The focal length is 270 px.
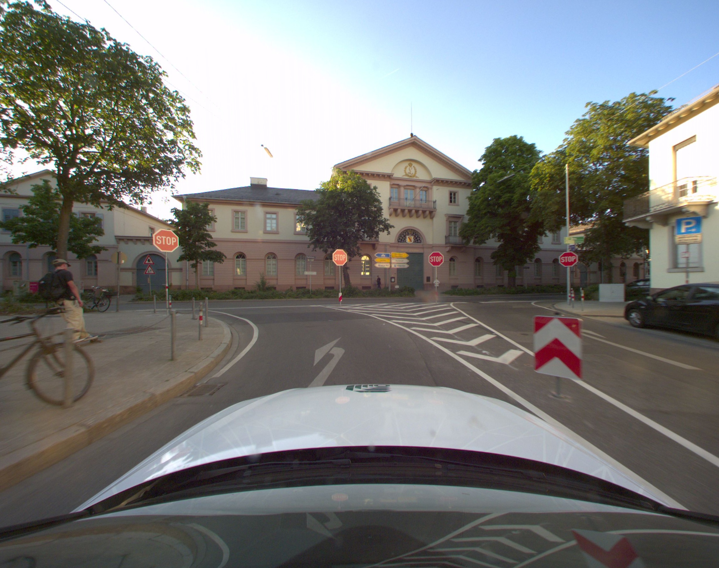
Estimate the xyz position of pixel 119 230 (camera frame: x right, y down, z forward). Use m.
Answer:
(-23.30, -4.83, 25.54)

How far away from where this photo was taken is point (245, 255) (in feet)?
91.4

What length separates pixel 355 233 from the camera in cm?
2455

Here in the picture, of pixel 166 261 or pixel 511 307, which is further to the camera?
pixel 166 261

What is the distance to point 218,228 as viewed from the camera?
2696 centimetres

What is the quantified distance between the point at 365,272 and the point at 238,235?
13.7 meters

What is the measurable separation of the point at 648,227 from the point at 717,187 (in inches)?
119

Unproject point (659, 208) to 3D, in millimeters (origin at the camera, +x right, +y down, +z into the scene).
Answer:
(14133, -3480, 12879)

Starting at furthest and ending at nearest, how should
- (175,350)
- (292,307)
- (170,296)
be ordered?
(170,296)
(292,307)
(175,350)

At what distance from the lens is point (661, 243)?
12.8m

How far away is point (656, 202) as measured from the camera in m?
13.0

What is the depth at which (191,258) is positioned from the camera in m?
22.6

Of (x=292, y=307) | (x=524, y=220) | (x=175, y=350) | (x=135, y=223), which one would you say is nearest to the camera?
(x=175, y=350)

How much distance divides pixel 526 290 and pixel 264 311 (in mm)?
26465

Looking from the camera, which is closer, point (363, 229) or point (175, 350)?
point (175, 350)

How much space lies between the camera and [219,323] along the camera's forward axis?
347 inches

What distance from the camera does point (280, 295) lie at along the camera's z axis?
22439 millimetres

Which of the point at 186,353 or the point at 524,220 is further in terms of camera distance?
the point at 524,220

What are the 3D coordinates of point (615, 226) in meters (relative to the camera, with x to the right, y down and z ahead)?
(16.33, -3.59, 17.49)

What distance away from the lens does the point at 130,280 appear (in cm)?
2555

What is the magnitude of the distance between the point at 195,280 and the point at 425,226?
2537 centimetres

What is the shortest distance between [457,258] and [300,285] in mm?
18845

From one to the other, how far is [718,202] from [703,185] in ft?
3.28
